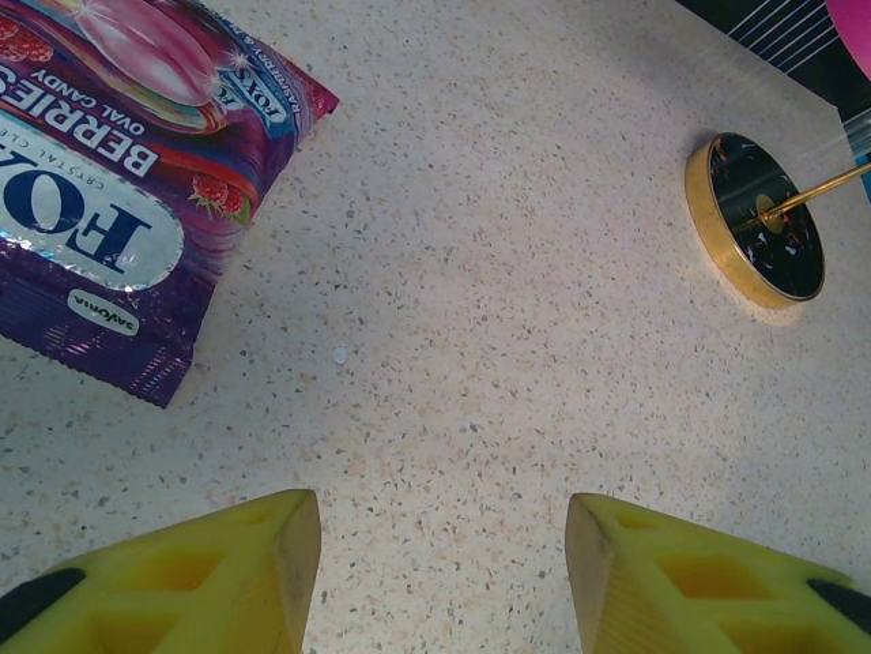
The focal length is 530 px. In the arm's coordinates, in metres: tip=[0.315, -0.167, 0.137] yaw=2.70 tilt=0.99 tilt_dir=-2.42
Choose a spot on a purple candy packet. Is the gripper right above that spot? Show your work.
Purple candy packet: at (116, 205)
Going straight down, the gripper lands at: (265, 535)
Error right in the image ≈ -0.071 m
Error up in the image ≈ 0.101 m
Image right, in the arm's axes = (cos(yaw), sin(yaw)) = (cos(2.70), sin(2.70)) = (-0.904, 0.427)
Image up, in the arm's axes = (-sin(yaw), cos(yaw)) = (-0.427, -0.904)
Move = error right * image right + error up * image up = -0.071 * (-0.904, 0.427) + 0.101 * (-0.427, -0.904) = (0.021, -0.122) m
Target = tip + move = (0.315, -0.167) + (0.021, -0.122) = (0.336, -0.289) m
Distance to move = sqrt(0.021^2 + (-0.122)^2) = 0.124 m
Lined up (within 0.02 m)? 0.124 >= 0.02, so no
